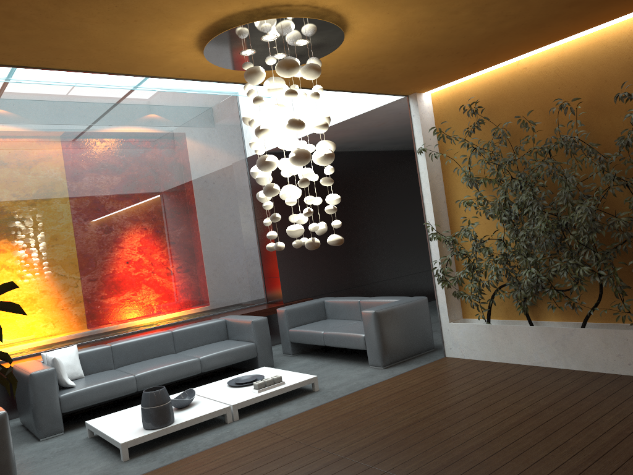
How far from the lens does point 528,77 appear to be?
5342 millimetres

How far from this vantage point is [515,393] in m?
4.64

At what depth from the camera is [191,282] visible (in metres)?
8.21

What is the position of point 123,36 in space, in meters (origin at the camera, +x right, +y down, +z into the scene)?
(-1.24, -1.29, 3.52)

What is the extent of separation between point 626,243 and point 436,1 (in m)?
2.62

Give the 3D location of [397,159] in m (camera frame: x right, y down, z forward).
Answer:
(1.56, -1.50, 10.53)

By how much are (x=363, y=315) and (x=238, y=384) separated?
158cm

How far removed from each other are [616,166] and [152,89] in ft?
17.8

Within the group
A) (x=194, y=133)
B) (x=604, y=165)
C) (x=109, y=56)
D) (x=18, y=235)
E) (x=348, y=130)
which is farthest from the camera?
(x=194, y=133)

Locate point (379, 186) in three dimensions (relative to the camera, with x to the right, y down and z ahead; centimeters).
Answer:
(117, -95, 1016)

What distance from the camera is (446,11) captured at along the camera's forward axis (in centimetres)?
387

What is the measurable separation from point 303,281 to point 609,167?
5.21 meters

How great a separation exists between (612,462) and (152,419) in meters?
3.40

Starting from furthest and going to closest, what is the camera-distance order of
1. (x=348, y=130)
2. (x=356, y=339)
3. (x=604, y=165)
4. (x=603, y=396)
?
(x=348, y=130)
(x=356, y=339)
(x=604, y=165)
(x=603, y=396)

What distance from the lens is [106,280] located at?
7441mm

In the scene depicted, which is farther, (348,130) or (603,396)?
(348,130)

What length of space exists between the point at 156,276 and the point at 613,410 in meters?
5.97

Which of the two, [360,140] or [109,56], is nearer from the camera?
[109,56]

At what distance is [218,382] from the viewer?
19.5ft

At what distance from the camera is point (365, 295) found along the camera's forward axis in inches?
382

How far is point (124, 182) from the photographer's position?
25.3 ft

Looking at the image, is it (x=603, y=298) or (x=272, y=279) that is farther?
(x=272, y=279)

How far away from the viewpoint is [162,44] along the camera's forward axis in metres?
3.74
